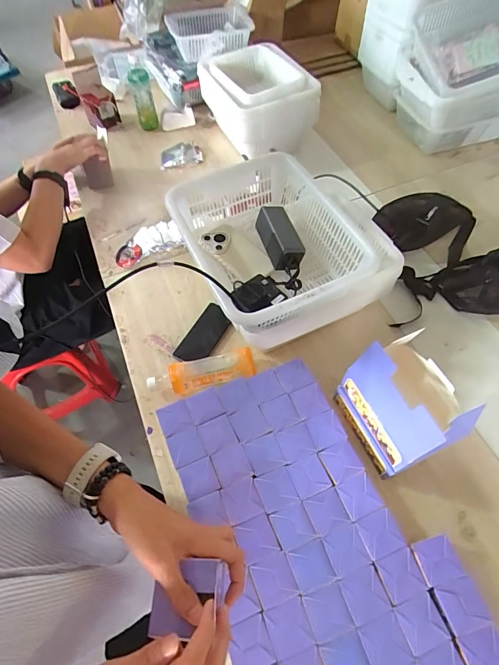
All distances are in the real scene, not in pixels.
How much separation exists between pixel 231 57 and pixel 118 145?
18.85 inches

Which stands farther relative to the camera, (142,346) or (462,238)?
(462,238)

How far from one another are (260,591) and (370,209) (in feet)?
2.920

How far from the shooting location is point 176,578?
1.103ft

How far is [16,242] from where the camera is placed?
87.8cm

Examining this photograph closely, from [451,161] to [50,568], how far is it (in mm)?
1425

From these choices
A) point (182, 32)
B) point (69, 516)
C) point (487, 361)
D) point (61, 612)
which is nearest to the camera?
point (61, 612)

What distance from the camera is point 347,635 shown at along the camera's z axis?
1.758 feet

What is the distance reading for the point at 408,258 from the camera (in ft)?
3.249

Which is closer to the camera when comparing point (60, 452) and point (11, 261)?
point (60, 452)

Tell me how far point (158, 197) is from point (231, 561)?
1.019 m

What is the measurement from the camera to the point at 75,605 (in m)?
0.343

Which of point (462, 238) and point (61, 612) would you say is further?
point (462, 238)

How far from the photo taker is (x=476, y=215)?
41.64 inches

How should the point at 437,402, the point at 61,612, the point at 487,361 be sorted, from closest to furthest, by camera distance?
the point at 61,612, the point at 437,402, the point at 487,361

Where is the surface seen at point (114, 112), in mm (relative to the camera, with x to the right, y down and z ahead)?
(-454, -739, 1267)

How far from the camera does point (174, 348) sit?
86.4 centimetres

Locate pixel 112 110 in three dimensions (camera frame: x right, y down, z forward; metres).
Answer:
(-0.459, -0.741, 1.264)

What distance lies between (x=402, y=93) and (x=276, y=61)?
0.427 metres

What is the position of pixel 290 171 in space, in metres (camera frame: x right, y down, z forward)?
(0.087, -0.346, 0.810)

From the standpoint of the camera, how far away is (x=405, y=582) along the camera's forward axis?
0.569 metres

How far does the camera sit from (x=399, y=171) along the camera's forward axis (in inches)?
46.01

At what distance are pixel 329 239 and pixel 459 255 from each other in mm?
472
